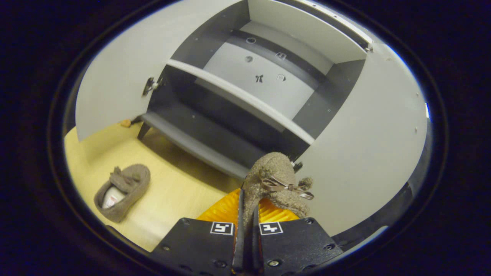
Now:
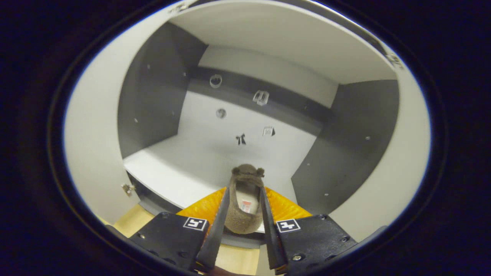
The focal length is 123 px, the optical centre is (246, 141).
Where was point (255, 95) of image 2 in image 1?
[277, 54]
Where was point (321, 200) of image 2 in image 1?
[325, 113]
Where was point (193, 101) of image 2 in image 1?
[228, 48]
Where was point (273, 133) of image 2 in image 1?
[284, 79]
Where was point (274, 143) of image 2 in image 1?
[283, 86]
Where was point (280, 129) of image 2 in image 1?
[290, 78]
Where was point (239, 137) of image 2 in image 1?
[258, 76]
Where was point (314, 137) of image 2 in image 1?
[313, 90]
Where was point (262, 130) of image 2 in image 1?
[276, 76]
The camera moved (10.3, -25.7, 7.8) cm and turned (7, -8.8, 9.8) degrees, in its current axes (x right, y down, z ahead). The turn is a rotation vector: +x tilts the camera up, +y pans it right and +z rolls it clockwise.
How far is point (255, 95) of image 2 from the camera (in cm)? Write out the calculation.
Same point in image 1: (277, 54)
Lens distortion: too large to triangulate
Depth ≈ 37.1 cm
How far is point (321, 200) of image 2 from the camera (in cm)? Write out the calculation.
Same point in image 1: (325, 113)
Lens distortion: too large to triangulate
Depth ≈ 20.9 cm
